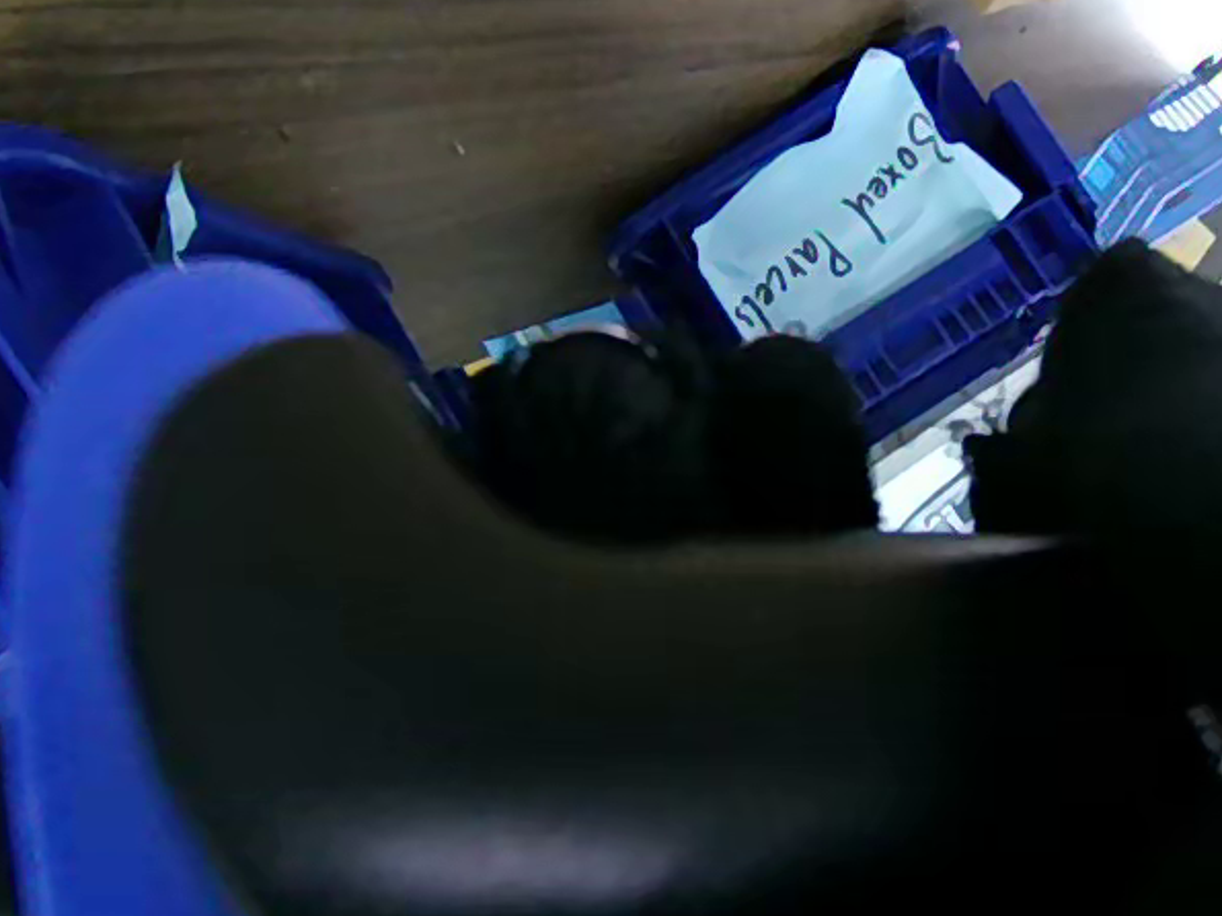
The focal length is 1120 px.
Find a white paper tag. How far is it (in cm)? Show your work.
Pixel: (865, 206)
Edge pixels: (733, 319), (940, 131)
Apparent size = √((940 - 733)² + (319 - 131)²) = 280 px
Real size ≈ 12.5 cm
Distance = focal length · real size / apparent size = 1120 · 12.5 / 280 = 50.0 cm
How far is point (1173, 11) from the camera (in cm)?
83.4
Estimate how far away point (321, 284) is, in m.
0.36
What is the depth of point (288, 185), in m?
0.35
